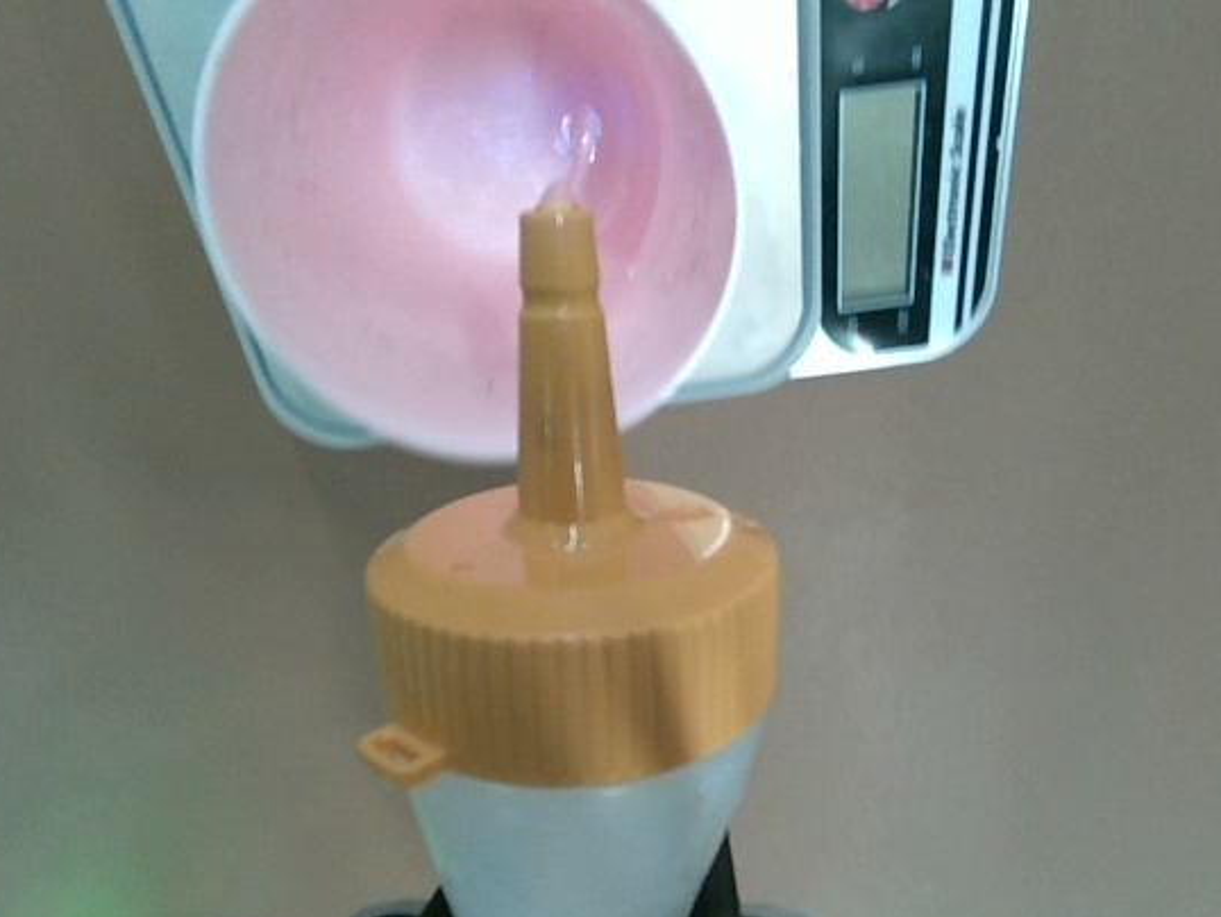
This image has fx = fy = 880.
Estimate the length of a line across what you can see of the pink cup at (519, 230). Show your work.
True size ≈ 8.1 cm
Edge pixels: (205, 230), (736, 230)
Apparent size = 736 − 205 = 531 px
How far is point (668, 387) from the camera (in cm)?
14.1
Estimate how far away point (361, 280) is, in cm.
15.6
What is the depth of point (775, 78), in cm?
19.5
